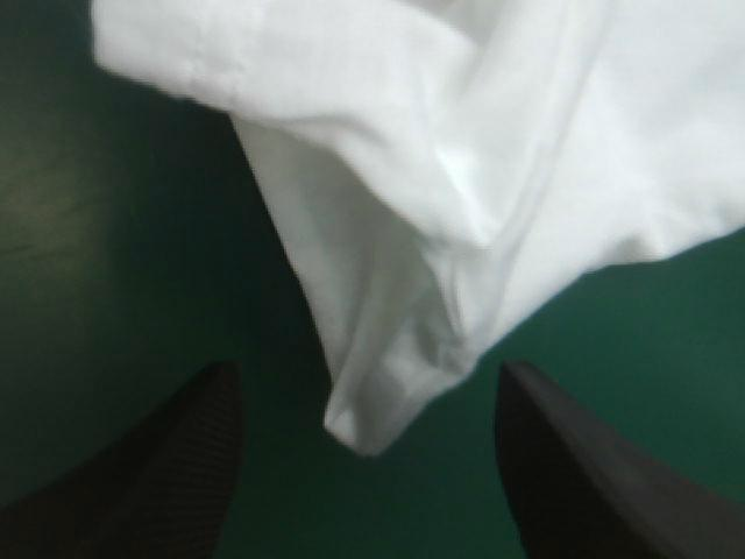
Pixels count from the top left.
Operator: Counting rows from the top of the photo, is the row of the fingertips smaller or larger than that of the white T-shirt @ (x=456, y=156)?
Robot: larger
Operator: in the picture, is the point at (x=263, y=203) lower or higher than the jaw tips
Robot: higher
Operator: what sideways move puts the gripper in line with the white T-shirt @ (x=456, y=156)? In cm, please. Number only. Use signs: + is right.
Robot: 1.2
